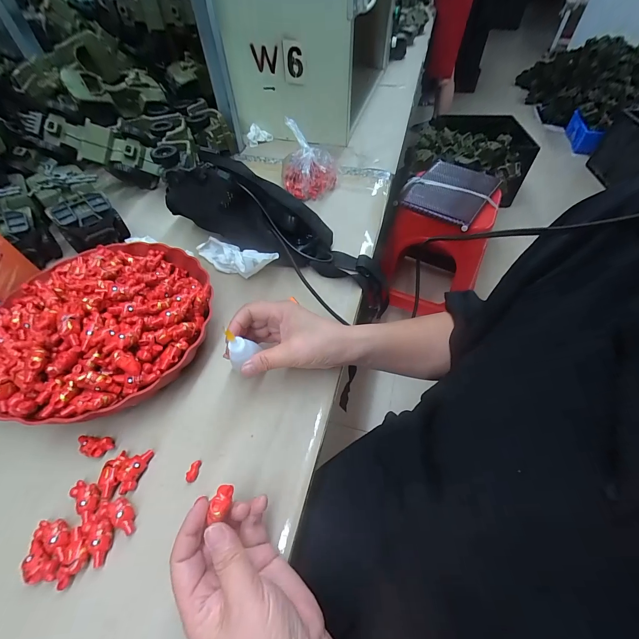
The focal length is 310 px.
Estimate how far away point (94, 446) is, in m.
0.289
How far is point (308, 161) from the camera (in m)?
0.533
